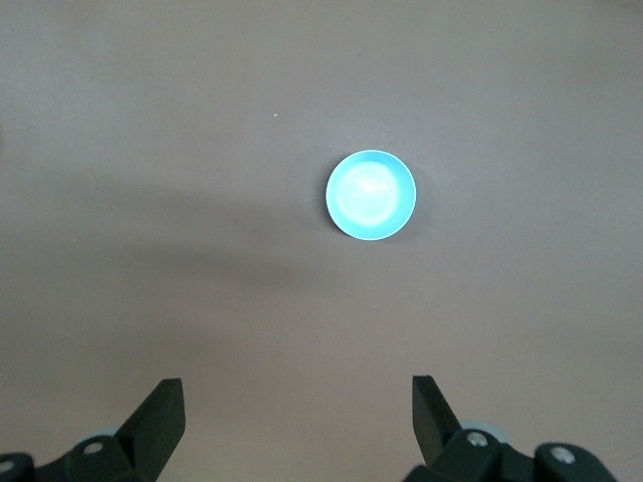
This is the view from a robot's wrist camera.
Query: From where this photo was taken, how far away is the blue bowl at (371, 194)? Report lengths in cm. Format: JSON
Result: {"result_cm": 55.3}
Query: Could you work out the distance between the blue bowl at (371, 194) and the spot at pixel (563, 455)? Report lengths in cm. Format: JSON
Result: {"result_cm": 47.5}
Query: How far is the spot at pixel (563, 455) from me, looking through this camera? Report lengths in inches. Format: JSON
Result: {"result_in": 3.7}
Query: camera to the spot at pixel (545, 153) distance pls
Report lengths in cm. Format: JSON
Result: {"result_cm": 54.8}
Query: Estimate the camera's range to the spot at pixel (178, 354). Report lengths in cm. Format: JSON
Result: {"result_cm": 59.2}
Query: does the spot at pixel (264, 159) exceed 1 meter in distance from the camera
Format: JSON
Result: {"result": false}
